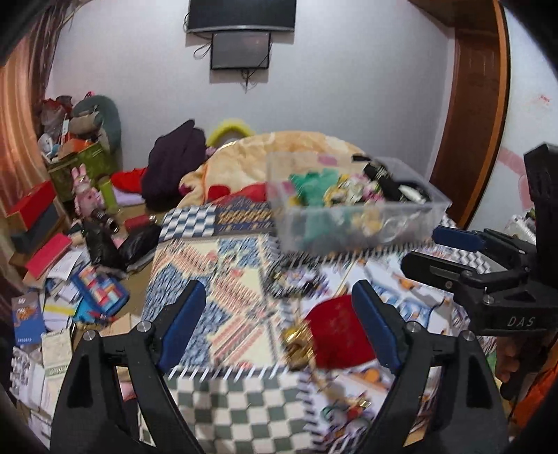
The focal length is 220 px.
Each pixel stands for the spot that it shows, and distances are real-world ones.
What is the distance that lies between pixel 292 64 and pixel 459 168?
184.0 cm

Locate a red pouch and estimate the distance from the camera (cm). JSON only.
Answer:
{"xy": [337, 330], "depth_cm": 16.5}

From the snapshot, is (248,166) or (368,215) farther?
(248,166)

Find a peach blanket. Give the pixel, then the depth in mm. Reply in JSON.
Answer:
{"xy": [279, 146], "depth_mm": 819}

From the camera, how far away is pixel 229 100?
132.2 cm

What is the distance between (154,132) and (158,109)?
0.608 ft

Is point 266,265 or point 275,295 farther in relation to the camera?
point 266,265

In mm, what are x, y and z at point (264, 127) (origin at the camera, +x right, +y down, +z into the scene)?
(-116, -738, 1499)

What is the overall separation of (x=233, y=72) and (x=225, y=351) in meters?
1.591

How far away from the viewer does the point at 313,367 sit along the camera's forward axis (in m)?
0.154

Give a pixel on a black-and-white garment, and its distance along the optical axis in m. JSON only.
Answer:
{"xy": [401, 185], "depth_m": 0.280}

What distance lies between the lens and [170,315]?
7.7 cm

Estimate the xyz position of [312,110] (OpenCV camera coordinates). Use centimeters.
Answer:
(25.6, -89.1, 147.6)

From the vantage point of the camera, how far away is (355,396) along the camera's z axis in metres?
0.130

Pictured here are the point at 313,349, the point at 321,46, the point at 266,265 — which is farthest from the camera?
the point at 321,46

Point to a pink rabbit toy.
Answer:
(85, 194)

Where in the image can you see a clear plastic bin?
[352,224]

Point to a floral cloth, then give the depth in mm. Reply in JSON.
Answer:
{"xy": [352, 190], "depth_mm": 254}

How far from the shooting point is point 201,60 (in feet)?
3.574

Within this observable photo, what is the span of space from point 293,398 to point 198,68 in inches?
66.17

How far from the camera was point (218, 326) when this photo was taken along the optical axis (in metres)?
0.184

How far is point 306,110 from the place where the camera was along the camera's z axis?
1.468m

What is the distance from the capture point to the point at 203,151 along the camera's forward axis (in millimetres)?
840
